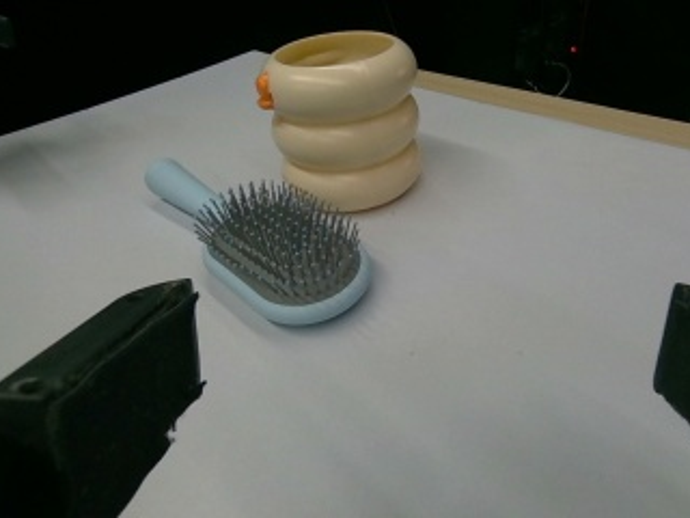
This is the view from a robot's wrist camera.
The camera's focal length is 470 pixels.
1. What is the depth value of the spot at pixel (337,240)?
25.6 cm
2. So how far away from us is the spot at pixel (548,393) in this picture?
19.7 cm
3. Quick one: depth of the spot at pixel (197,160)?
43.3 cm
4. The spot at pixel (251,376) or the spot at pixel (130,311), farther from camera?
the spot at pixel (251,376)
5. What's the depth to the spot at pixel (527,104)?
48.5 cm
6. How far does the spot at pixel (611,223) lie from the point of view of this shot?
28.0 cm
